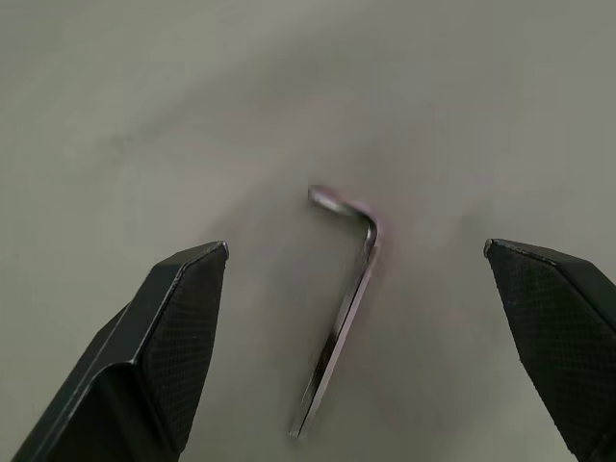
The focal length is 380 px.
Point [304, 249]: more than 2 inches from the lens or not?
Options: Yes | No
Yes
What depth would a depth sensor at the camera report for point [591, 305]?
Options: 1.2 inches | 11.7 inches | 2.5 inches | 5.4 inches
2.5 inches
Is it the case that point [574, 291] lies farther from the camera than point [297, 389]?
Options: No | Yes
No
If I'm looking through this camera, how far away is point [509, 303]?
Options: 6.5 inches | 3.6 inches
3.6 inches
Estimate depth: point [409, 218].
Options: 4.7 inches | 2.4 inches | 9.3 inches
4.7 inches
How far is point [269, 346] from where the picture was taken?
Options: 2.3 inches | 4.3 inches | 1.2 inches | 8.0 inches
4.3 inches
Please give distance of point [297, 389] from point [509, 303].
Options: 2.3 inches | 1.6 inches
2.3 inches
